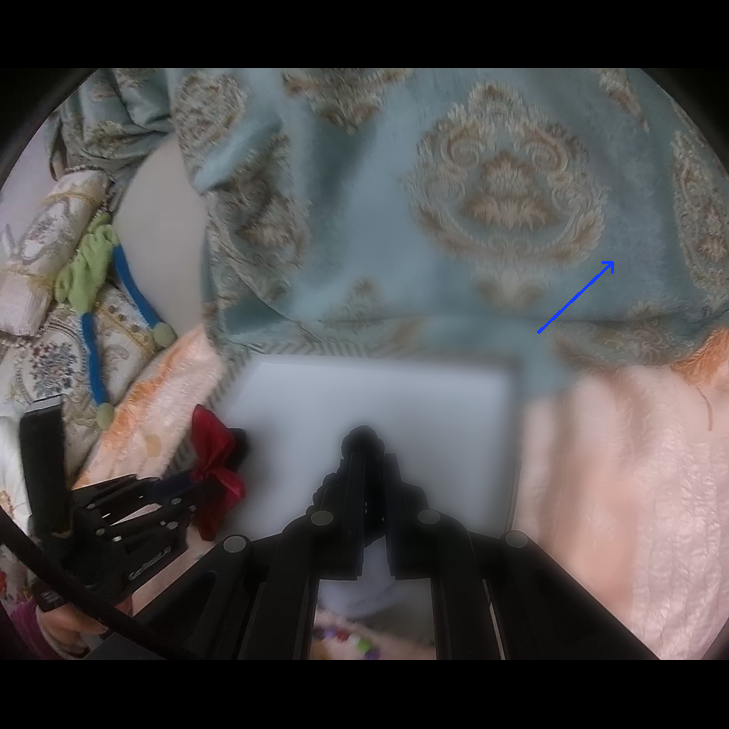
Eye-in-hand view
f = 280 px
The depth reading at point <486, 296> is 26 centimeters.
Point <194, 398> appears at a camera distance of 38 centimeters.
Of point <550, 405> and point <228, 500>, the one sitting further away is point <550, 405>.
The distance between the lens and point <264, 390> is 34 centimeters.
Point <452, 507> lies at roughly 19 centimeters from the camera.
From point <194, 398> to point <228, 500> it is 26 centimeters.
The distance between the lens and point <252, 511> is 23 centimeters.
